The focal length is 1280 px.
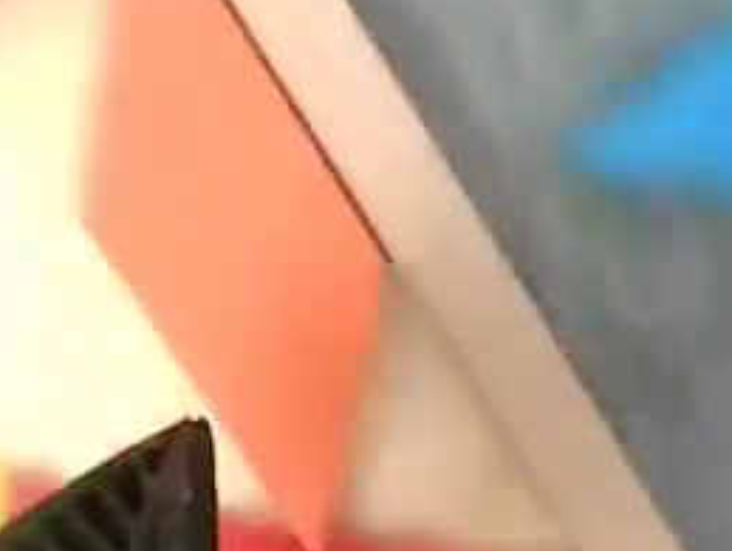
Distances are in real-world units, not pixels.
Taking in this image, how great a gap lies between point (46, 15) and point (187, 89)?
0.020 metres

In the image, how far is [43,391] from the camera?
15.6 cm

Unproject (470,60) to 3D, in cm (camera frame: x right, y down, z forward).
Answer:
(1.2, -2.6, 15.4)

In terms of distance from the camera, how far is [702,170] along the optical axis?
0.151 metres

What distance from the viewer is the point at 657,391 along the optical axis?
168 millimetres

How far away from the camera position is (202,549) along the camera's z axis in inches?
4.65

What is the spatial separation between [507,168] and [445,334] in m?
0.022

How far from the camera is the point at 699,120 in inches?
5.87

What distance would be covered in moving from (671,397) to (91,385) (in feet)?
0.243

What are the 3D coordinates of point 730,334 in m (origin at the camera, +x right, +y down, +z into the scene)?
(0.046, 0.007, 0.167)

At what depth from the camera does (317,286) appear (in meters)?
0.151

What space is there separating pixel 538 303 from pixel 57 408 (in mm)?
61

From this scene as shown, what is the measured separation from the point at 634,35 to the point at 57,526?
90mm

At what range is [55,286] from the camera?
0.153m

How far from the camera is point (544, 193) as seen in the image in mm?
159

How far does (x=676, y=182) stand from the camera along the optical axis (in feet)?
0.509

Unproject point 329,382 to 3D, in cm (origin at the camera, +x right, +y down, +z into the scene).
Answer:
(-0.4, 1.3, 15.4)

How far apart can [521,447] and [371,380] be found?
0.020 meters
